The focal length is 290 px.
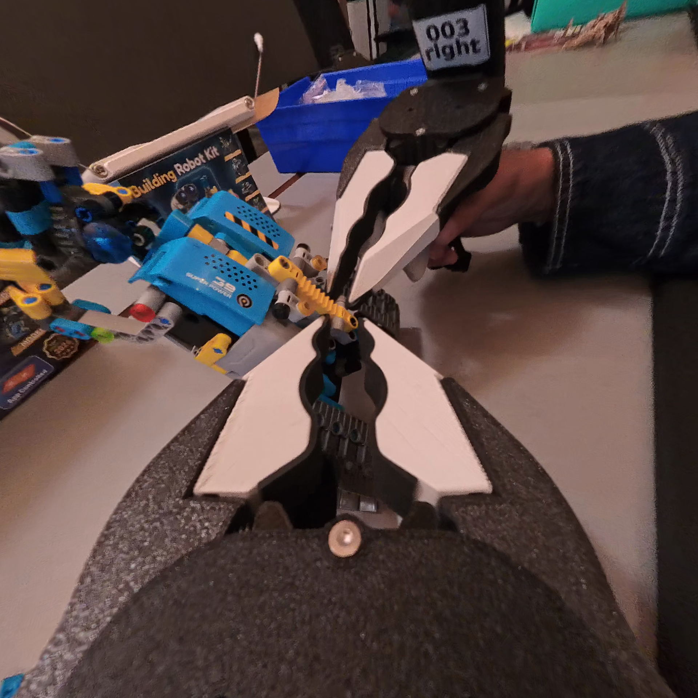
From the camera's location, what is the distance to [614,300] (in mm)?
248

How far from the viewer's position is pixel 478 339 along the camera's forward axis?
249 mm

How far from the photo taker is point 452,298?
0.284 m

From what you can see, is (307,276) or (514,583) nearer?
(514,583)

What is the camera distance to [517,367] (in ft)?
0.742

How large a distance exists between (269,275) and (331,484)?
11.8cm

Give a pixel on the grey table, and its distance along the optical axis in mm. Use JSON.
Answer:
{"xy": [529, 370], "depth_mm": 223}

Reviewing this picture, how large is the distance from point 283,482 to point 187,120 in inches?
16.75

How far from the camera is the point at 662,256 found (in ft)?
0.728

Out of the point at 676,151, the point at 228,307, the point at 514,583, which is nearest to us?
the point at 514,583

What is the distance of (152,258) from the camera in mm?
118

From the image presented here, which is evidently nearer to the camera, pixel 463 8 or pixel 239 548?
pixel 239 548

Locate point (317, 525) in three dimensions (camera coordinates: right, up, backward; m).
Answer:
(-0.019, -0.106, -0.175)

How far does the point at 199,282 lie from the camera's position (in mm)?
113

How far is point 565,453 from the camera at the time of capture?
0.604 ft

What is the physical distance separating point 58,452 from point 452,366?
0.345m

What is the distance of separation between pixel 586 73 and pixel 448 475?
959 millimetres

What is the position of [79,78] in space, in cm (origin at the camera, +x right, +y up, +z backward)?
(-25.3, 25.3, -27.4)
